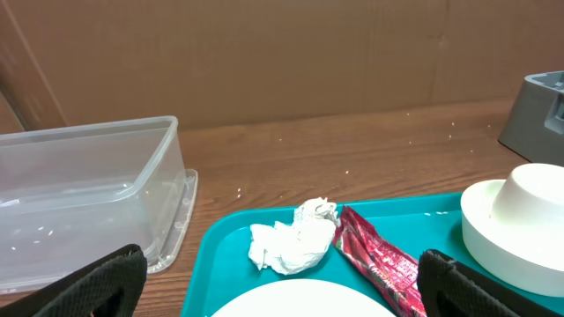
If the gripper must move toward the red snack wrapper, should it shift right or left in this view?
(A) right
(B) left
A
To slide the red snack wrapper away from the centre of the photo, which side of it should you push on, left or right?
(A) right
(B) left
B
